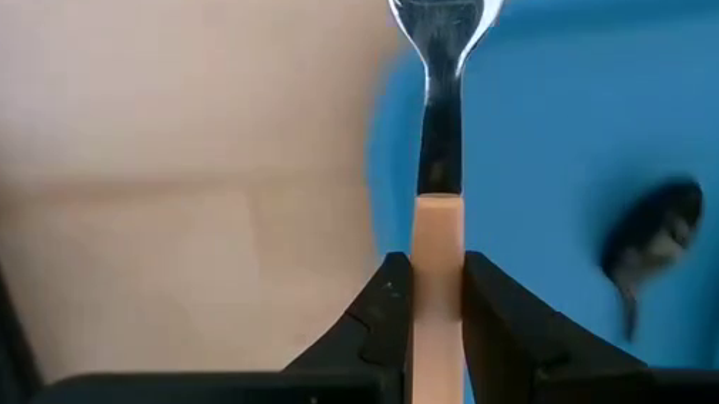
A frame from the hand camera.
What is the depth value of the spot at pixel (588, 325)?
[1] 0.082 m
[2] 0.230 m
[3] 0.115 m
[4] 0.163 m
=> 2
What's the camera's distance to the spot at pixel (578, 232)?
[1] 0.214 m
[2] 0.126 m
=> 1
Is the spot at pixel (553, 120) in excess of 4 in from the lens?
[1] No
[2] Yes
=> 2
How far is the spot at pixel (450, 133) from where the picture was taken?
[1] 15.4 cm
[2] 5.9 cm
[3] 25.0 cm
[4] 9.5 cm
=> 4
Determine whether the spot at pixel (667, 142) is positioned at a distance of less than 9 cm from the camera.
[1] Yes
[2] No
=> 2
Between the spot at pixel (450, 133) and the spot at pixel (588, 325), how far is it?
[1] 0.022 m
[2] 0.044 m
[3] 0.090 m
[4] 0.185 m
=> 4
